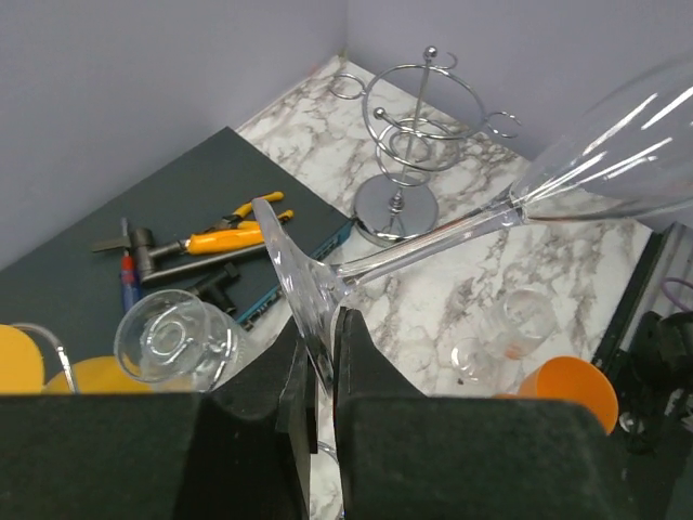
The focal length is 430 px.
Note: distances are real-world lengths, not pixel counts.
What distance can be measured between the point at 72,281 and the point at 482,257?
60.8 cm

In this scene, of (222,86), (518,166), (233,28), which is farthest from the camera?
(518,166)

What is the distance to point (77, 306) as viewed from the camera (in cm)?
55.6

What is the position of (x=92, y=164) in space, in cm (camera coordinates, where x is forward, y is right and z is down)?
(60.1, -36.8, -14.5)

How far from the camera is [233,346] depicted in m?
0.247

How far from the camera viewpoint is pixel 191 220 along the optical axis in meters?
0.632

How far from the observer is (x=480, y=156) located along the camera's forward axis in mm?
805

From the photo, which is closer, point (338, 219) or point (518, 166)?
point (338, 219)

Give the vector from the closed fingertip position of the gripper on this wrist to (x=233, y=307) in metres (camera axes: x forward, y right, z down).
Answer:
(0.409, -0.147, 0.036)

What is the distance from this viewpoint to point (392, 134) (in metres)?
0.806

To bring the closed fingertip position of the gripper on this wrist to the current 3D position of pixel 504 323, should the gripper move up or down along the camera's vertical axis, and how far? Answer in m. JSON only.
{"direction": "down", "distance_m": 0.048}

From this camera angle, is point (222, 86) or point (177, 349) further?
point (222, 86)

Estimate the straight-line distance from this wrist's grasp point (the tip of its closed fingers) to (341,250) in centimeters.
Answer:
53.2

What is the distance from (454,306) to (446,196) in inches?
8.32

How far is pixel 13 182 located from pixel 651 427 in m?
0.895

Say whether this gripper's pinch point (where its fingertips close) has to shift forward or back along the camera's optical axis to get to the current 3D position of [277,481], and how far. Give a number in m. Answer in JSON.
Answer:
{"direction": "back", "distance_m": 0.090}

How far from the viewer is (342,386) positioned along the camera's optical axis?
81 millimetres

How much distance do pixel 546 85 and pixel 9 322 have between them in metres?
0.884

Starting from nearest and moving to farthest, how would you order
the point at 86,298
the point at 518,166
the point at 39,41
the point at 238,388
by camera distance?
the point at 238,388 → the point at 39,41 → the point at 86,298 → the point at 518,166

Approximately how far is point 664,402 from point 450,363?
0.994 feet

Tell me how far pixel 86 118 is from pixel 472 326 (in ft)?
1.995

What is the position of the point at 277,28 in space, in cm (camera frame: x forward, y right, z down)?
(74.0, -12.7, -41.6)

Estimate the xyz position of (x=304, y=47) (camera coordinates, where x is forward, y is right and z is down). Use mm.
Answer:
(825, -89, -427)

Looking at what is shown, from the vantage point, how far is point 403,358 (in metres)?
0.601

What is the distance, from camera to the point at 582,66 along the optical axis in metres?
0.668

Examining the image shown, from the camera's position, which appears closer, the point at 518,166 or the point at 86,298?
the point at 86,298

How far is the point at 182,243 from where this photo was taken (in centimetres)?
59.5
